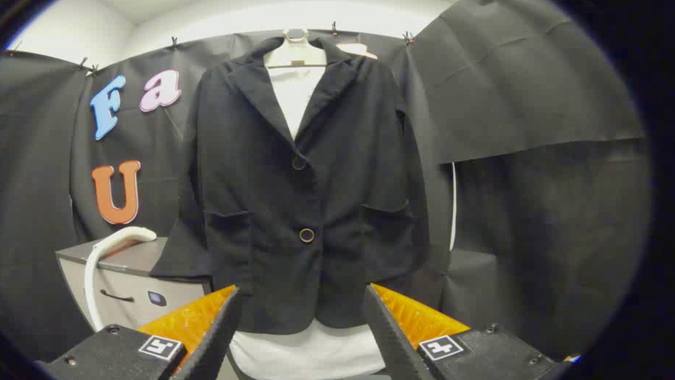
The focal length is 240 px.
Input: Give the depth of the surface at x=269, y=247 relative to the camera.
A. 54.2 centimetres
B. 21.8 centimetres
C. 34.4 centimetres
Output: C
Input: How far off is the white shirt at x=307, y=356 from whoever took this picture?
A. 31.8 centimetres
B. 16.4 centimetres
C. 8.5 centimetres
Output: A
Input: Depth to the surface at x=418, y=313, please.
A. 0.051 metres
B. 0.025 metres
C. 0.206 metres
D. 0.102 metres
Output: D
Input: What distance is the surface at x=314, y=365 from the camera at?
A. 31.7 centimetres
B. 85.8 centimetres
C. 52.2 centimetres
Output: A
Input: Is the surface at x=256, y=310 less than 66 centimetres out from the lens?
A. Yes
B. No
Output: A
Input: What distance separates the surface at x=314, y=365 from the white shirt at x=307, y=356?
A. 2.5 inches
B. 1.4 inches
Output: B
